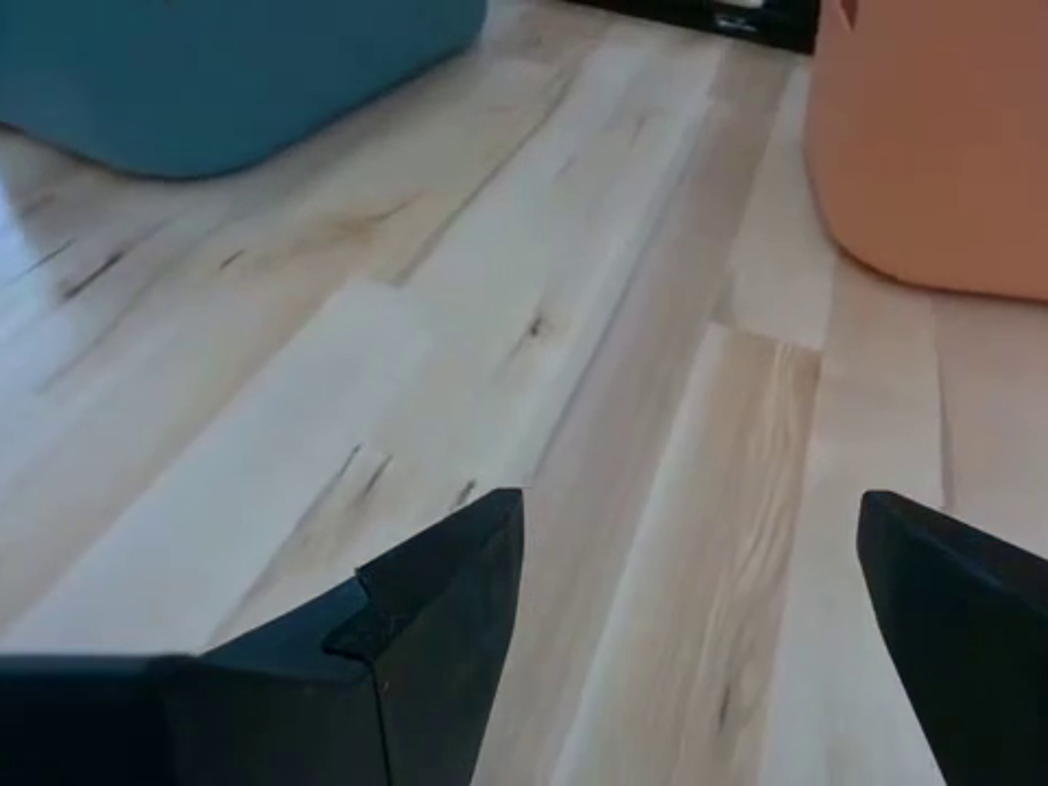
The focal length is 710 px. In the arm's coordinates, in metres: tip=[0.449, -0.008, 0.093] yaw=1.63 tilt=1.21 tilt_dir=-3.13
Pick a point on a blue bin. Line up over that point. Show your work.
Blue bin: pixel (169, 86)
Where the gripper would land: (629, 744)
Gap right in the image ≈ -0.177 m
Gap up in the image ≈ 0.201 m
Image right, in the arm's axes = (cos(yaw), sin(yaw)) = (cos(1.63), sin(1.63)) = (-0.059, 0.998)
Image up, in the arm's axes = (-sin(yaw), cos(yaw)) = (-0.998, -0.059)
Move = gap right × image right + gap up × image up = -0.177 × (-0.059, 0.998) + 0.201 × (-0.998, -0.059) = (-0.190, -0.189) m
Goal = tip + move = (0.449, -0.008) + (-0.190, -0.189) = (0.259, -0.197) m
Length of the move = √((-0.190)² + (-0.189)²) = 0.268 m
Lined up to begin with (within 0.02 m)? 0.268 ≥ 0.02, so no
